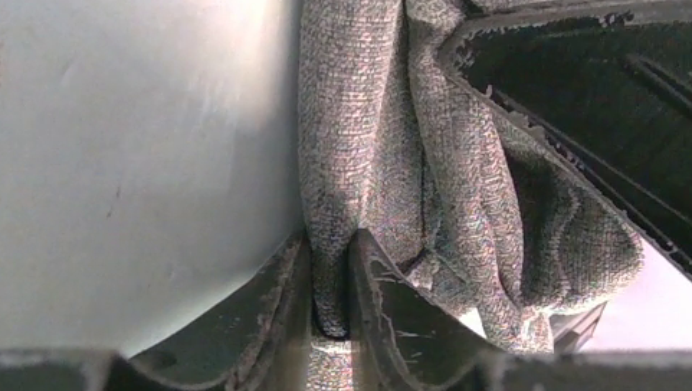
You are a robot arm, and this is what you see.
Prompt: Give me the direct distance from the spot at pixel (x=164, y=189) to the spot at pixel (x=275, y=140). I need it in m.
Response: 0.028

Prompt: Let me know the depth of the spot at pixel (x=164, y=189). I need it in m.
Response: 0.108

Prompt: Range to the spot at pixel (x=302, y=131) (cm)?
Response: 12.5

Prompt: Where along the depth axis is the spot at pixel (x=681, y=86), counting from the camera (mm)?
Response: 114

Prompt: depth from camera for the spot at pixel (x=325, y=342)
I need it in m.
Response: 0.150

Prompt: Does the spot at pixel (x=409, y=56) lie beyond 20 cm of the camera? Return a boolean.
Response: False

